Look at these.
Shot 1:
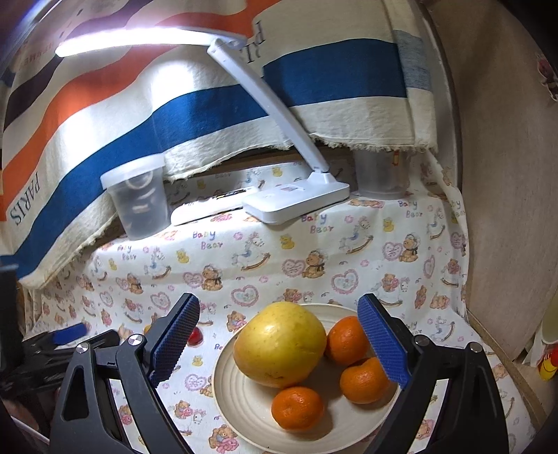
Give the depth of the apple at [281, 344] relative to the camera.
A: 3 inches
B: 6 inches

B

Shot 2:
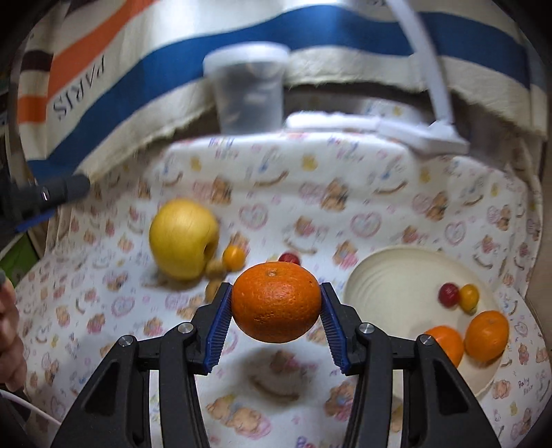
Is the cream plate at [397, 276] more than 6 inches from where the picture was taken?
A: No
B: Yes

B

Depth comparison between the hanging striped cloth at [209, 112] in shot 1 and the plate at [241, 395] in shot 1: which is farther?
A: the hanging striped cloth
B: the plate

A

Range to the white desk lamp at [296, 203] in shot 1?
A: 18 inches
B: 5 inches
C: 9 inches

C

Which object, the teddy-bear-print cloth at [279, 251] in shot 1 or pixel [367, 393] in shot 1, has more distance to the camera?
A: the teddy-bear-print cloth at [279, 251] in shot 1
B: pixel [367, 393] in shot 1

A

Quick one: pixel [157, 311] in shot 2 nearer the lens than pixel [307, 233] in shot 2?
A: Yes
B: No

A

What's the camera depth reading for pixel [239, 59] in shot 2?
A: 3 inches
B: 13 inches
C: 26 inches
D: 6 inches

D

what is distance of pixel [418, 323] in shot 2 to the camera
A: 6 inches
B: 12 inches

A

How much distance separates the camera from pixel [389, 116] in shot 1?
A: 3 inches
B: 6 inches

B

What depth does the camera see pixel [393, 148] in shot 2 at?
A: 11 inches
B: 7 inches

B

